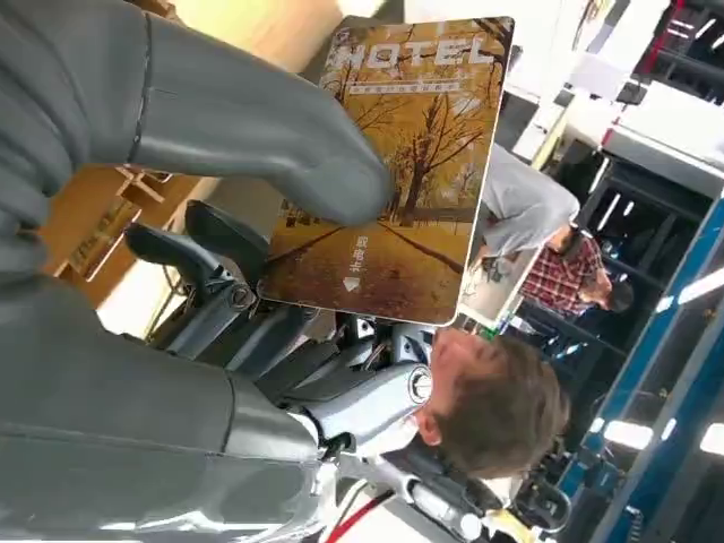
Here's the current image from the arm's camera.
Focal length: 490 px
How far is point [518, 131] away from point [65, 229]? (Unit: inches) A rough figure will do.
103 inches or so.
Of the two, point [502, 232] and point [256, 46], which is closest to the camera?
point [256, 46]
Please give distance of point [88, 200] from point [256, 46]. (Unit: inches) A rough figure will do.
Close to 11 inches.
Give me the direct distance from point [502, 232] to point [446, 491]. (Unit: inches) A rough figure will do.
48 inches or so.
